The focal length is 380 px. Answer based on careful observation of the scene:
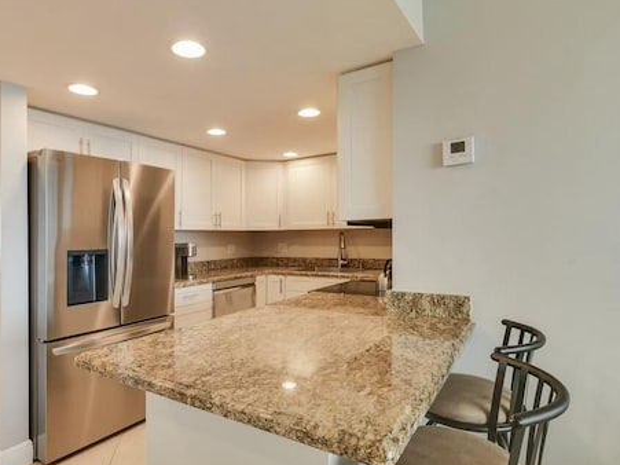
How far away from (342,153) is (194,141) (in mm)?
1983

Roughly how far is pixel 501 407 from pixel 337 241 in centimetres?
339

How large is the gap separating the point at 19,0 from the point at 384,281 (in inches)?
89.4

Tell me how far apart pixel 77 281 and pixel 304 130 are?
207 centimetres

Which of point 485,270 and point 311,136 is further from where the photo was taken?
point 311,136

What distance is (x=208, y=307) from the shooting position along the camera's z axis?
3.50 m

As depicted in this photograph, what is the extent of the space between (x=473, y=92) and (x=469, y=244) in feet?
2.08

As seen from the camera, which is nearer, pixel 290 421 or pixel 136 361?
pixel 290 421

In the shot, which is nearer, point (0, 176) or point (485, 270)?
point (485, 270)

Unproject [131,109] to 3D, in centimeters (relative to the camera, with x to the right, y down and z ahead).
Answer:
(-124, -85, 255)

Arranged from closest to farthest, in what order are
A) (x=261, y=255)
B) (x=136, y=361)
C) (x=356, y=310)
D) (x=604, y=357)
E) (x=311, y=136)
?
(x=136, y=361) < (x=604, y=357) < (x=356, y=310) < (x=311, y=136) < (x=261, y=255)

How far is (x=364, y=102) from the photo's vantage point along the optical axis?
2012mm

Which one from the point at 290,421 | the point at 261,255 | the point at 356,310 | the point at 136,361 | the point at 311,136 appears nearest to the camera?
the point at 290,421

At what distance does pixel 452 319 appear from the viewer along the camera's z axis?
65.5 inches

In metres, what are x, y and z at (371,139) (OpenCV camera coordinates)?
(0.30, -0.47, 1.97)

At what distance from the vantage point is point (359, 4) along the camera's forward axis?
146 centimetres

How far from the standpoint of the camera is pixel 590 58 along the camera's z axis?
1492 mm

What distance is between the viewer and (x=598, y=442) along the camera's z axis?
1462 mm

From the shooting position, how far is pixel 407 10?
1.58 m

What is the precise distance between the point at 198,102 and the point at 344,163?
3.67 ft

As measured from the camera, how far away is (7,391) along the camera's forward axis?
2.01m

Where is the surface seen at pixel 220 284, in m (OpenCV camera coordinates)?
(-0.90, 0.51, 3.70)

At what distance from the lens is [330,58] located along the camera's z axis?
6.21 feet
